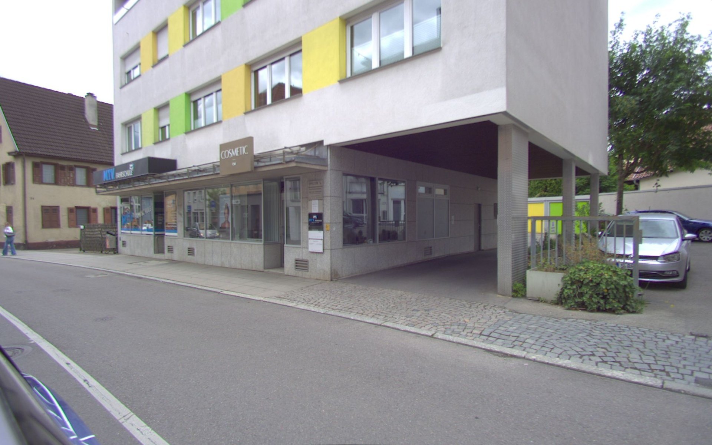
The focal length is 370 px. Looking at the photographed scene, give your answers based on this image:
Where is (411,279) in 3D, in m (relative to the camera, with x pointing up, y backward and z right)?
(-1.26, -8.35, 1.37)

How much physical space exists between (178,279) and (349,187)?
5.03m

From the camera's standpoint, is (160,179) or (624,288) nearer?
(624,288)

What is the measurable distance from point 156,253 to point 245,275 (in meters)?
7.70

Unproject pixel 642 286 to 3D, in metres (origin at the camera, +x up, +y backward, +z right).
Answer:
(-0.98, -5.69, 4.48)

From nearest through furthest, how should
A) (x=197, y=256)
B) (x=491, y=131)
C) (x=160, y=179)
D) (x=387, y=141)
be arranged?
1. (x=491, y=131)
2. (x=387, y=141)
3. (x=197, y=256)
4. (x=160, y=179)

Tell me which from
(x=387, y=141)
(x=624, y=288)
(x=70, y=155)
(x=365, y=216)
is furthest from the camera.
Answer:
(x=70, y=155)

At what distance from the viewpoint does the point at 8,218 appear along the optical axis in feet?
76.9

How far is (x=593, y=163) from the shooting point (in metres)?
12.4

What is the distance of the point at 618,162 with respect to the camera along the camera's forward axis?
17.0 metres

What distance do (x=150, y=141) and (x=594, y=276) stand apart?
622 inches

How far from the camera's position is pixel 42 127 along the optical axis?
24621mm

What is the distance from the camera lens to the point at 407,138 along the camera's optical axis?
837cm

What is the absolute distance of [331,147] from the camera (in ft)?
28.5

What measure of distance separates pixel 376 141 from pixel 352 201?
1.97 meters

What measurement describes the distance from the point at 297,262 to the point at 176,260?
6620mm

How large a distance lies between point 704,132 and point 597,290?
587 inches

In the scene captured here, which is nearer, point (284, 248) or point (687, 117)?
point (284, 248)

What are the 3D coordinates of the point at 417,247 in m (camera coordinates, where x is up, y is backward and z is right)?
(-0.82, -11.63, 2.09)

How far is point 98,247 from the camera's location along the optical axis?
775 inches

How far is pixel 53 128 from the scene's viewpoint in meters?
25.2

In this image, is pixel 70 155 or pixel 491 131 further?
pixel 70 155

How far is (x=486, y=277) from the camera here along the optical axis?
8.41 meters
